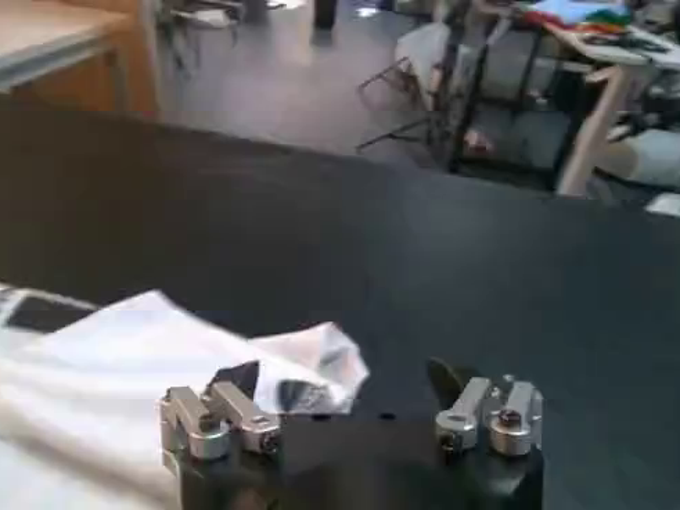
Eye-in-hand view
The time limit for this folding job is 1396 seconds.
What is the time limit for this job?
The time limit is 1396 seconds.
Is the point @ x=85, y=367 nearer the camera than the surface at x=614, y=216, or is it the reverse?
the point @ x=85, y=367
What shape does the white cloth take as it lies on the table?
It lies in an irregular, crumpled shape with folds and a pointed peak.
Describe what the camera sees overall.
A gripper with metal linkages is over a dark tabletop, with crumpled white fabric on the left side. Beyond the table is a blurry, cluttered room with a grey floor, a wooden piece of furniture at the upper left, and another table piled with colourful items at the upper right.
Please compute the straight-line distance between the point @ x=85, y=367 and the surface at x=614, y=216.
57.5 cm
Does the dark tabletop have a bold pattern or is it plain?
Plain, with no bold pattern
